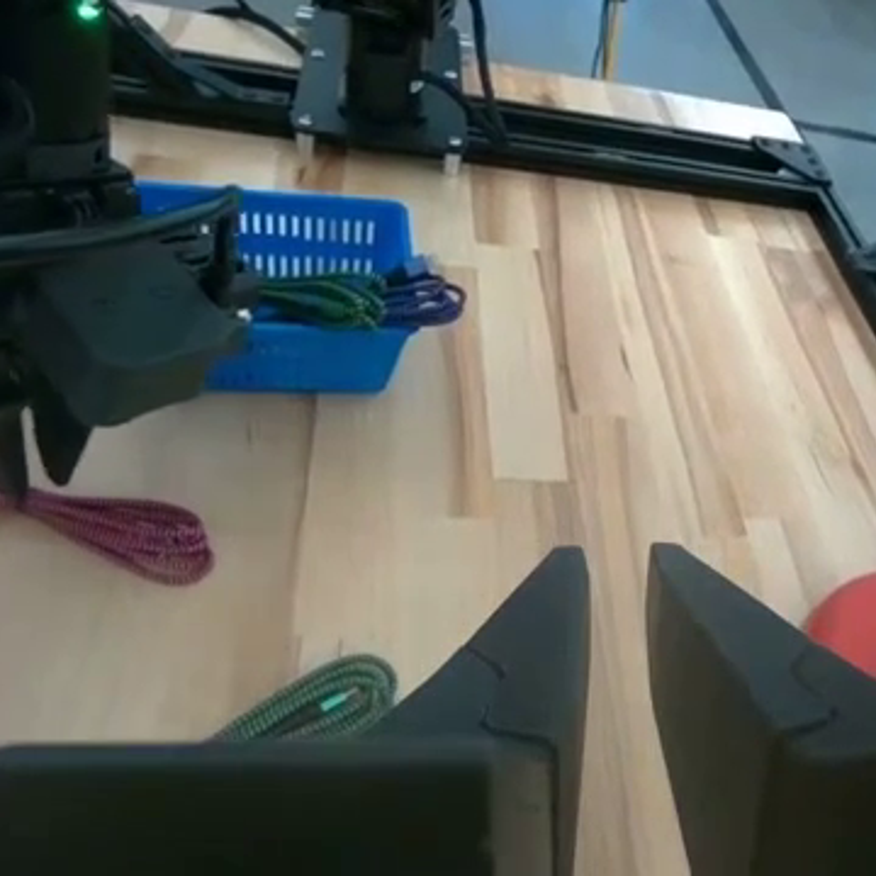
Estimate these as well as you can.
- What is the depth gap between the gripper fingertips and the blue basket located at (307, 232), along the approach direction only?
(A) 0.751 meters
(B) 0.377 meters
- B
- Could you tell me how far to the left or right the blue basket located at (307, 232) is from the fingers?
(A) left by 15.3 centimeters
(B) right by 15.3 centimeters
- A
